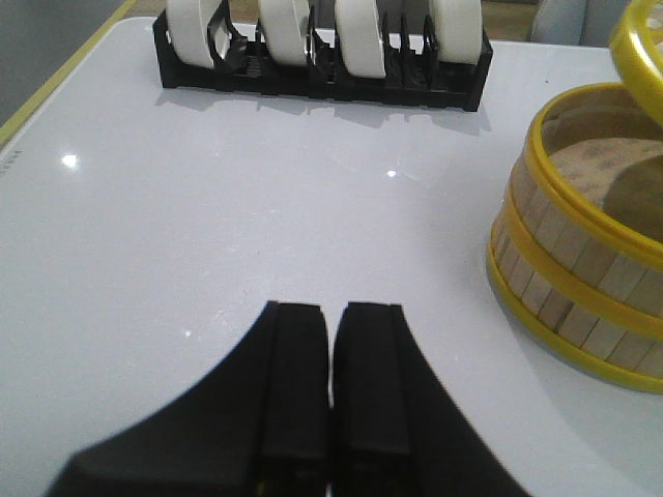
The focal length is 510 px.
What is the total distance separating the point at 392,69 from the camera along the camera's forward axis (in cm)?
67.5

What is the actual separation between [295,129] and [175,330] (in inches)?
11.80

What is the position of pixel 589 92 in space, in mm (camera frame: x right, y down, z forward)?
(191, -98, 379)

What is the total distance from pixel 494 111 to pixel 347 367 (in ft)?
2.074

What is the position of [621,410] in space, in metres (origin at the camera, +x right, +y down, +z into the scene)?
(0.203, 0.130, 0.360)

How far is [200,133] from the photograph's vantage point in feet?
1.920

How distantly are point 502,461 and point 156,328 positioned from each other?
0.260m

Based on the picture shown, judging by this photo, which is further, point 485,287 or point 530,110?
point 530,110

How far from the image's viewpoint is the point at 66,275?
420mm

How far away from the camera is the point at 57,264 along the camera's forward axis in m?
0.427

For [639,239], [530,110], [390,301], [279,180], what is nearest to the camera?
[639,239]

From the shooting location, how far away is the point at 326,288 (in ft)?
1.401

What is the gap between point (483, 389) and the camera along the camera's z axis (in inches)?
14.39

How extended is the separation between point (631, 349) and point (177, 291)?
1.107 feet

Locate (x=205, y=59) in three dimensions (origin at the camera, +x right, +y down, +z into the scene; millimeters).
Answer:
(-157, -205, 630)

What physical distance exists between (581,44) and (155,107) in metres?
0.781

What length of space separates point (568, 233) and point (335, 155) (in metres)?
0.291

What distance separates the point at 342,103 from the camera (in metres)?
0.655

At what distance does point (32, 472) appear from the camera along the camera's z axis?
30.7cm

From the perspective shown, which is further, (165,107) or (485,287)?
(165,107)

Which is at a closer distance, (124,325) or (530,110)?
(124,325)

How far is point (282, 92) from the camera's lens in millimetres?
653

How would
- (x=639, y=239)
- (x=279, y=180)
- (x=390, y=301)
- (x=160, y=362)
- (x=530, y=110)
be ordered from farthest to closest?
1. (x=530, y=110)
2. (x=279, y=180)
3. (x=390, y=301)
4. (x=160, y=362)
5. (x=639, y=239)
